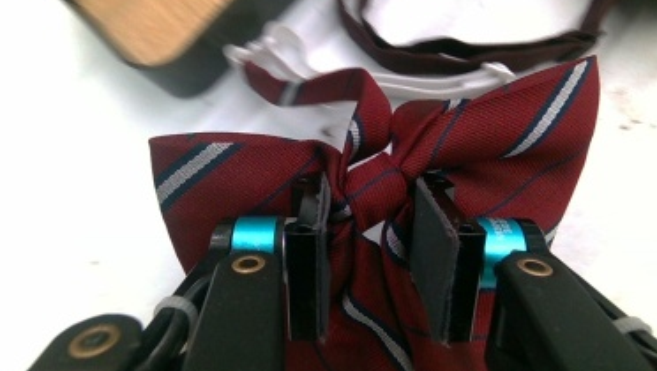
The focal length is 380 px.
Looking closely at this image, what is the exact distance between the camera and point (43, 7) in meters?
0.197

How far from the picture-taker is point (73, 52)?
188 mm

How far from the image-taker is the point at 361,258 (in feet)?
0.321

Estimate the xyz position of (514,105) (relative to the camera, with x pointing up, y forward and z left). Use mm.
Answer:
(18, 87, -43)

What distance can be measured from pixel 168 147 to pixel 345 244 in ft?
0.149

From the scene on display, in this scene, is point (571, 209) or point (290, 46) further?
point (290, 46)

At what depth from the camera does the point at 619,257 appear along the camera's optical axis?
0.134 m

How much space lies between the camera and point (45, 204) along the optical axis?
17.2 cm

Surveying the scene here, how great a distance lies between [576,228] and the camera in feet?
0.453

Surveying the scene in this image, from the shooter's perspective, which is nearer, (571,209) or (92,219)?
(571,209)

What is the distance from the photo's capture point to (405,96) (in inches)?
6.13

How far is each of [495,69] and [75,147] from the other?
184 millimetres

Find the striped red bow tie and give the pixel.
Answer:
(453,142)

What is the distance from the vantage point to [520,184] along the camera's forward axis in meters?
0.094

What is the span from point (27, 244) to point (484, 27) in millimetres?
220

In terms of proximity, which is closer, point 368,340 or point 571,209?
point 368,340

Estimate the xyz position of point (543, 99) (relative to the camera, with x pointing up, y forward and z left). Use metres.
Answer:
(0.019, 0.086, -0.049)

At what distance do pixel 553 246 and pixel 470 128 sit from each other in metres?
0.078
